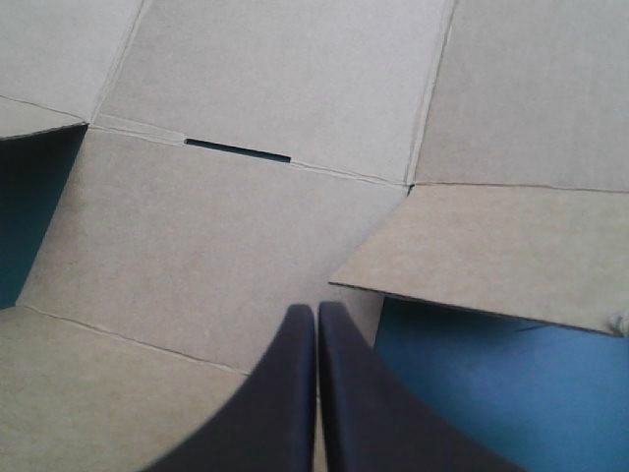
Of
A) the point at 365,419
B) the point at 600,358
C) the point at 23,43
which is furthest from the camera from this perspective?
the point at 23,43

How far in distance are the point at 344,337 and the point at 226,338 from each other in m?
0.13

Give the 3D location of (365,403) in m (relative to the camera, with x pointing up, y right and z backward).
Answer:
(-0.029, 0.008, -0.074)

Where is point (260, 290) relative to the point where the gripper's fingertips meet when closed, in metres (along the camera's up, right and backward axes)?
(-0.003, -0.023, -0.095)

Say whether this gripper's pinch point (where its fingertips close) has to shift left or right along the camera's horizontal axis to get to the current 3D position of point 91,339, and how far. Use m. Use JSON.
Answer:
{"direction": "left", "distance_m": 0.097}

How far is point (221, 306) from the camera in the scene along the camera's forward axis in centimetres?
21.6

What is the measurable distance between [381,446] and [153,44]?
0.838 feet

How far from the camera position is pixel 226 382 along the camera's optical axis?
199 millimetres

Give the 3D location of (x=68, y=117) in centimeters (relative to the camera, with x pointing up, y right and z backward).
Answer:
(5.0, -12.9, -26.2)

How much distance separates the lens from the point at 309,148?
23.2 centimetres

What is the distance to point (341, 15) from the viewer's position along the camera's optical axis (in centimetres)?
25.1

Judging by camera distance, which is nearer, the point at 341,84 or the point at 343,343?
the point at 343,343

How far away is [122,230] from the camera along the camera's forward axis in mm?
236

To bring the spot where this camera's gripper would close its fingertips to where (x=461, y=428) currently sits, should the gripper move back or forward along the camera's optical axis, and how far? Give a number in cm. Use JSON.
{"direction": "forward", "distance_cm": 6.5}

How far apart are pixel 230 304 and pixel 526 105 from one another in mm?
159

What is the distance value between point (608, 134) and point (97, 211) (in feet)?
0.78

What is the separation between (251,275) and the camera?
21.8 centimetres

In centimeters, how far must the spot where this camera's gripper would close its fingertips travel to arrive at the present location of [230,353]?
10.0

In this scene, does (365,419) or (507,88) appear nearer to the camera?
(365,419)

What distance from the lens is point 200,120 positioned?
0.25 meters

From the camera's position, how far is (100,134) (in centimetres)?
25.6

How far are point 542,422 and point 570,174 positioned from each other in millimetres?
100

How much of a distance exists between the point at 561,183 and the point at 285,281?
12.4 centimetres

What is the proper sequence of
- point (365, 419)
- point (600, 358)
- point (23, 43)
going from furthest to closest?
point (23, 43)
point (600, 358)
point (365, 419)

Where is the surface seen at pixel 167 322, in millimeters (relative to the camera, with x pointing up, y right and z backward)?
(-49, -64, -218)

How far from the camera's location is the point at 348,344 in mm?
94

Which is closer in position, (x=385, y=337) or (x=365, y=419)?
(x=365, y=419)
